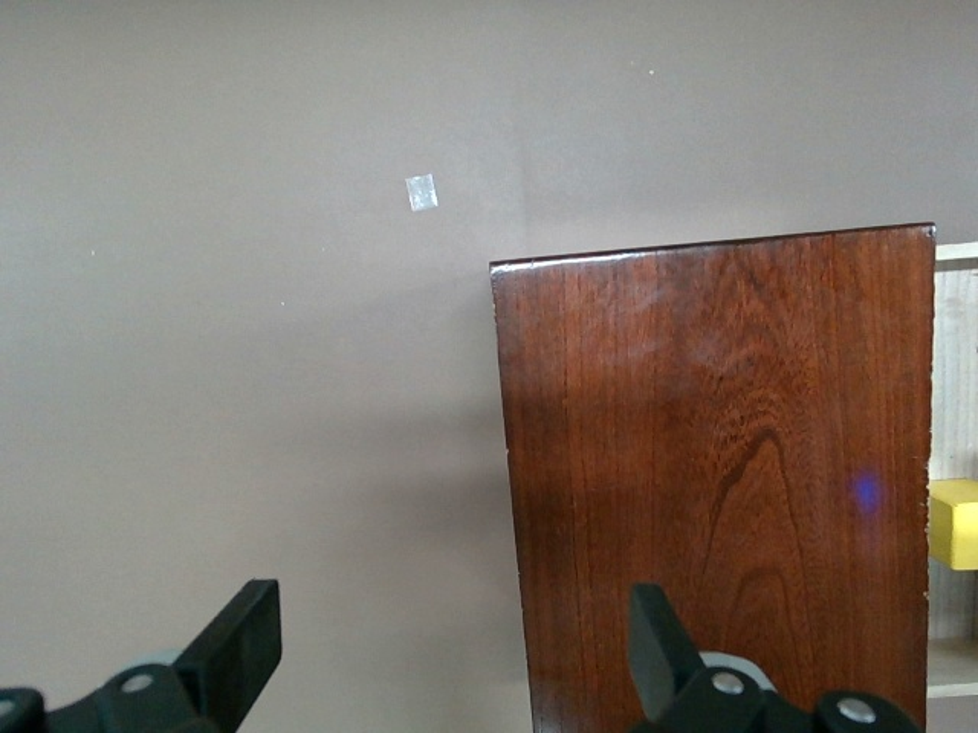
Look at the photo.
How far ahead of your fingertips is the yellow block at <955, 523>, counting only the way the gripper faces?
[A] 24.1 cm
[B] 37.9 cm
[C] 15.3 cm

A

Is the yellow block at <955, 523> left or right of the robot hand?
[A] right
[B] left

A

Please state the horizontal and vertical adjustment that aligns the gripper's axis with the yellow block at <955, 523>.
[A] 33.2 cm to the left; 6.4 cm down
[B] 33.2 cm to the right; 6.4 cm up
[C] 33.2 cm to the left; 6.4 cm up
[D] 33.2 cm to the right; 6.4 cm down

D

